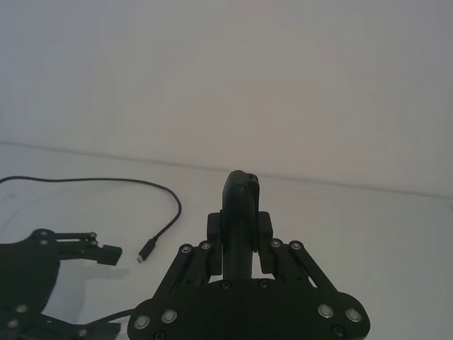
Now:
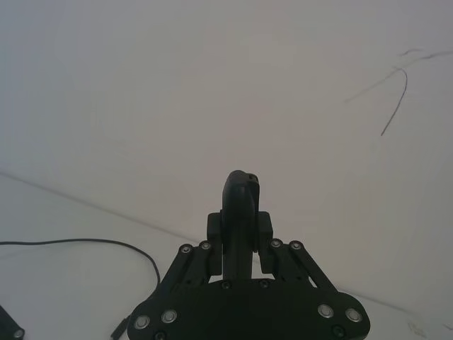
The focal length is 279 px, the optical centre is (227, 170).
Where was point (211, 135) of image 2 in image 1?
[205, 45]
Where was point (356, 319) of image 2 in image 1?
on the gripper
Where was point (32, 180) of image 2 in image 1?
[38, 143]
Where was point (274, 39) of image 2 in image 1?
out of view
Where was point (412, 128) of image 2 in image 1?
out of view
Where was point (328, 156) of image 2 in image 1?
[338, 38]
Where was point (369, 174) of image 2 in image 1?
[389, 49]
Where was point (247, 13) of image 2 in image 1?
out of view
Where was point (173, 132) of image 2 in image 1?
[163, 53]
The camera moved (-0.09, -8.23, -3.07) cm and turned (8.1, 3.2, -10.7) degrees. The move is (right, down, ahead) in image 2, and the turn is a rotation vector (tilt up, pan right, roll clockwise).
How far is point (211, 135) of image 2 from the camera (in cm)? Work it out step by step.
In image 1: (205, 45)
Lens distortion: small
Without the rotation = (205, 45) rotated by (-8.1, -3.2, 10.7) degrees = (210, 86)
Shift in y = 86 − 135 = -49 px
Pixels from centre = 86 − 170 = -84 px
Depth = (focal length × move down − pixels from centre × move ahead) / shift = (279 × (-8.23) − (-84) × (-3.07)) / (-49) = (-2296.17 − 257.88) / (-49) = -2554.05 / (-49) = 52.1 cm
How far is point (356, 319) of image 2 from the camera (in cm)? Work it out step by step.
In image 1: it moves with the camera, so can't triangulate
Depth ≈ 9.7 cm
